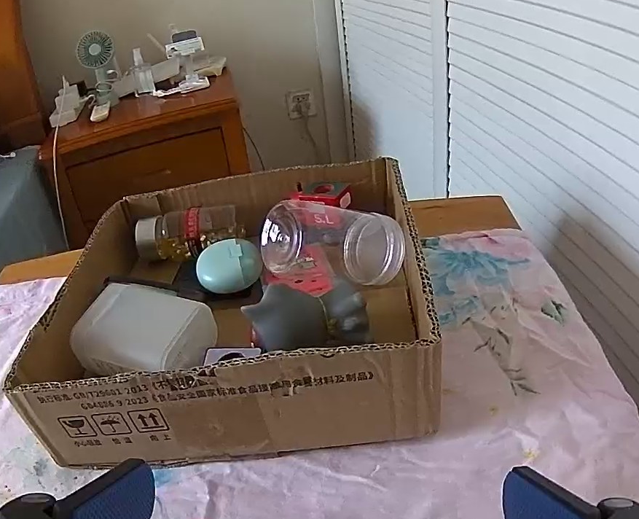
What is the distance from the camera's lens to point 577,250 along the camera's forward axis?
56.9cm

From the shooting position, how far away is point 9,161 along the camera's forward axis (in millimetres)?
1169

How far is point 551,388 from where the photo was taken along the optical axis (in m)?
0.32

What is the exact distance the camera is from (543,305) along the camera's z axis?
1.284 ft

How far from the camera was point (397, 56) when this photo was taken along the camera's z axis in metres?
1.08

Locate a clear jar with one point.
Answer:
(331, 240)

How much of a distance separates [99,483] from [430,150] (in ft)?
3.18

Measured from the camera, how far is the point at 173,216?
0.46 meters

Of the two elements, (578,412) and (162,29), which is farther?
(162,29)

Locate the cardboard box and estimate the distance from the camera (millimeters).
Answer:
[233,411], 284 millimeters

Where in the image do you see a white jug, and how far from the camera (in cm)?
(142, 331), 33.7 cm

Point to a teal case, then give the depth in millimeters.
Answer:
(227, 267), 407 millimeters

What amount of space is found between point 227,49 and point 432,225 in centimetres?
120.2

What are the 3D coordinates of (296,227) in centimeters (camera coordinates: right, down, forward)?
(-1.7, -2.4, 40.3)

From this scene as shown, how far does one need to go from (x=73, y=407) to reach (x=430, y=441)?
0.21 metres

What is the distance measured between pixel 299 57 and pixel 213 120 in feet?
1.64

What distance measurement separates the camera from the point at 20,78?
1193 mm

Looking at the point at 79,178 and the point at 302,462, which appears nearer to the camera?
the point at 302,462

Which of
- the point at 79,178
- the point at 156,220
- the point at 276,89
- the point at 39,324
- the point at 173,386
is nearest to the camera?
the point at 173,386

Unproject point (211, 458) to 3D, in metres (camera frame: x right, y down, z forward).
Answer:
(-0.066, 0.118, 0.307)

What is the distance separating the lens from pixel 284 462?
30.6cm
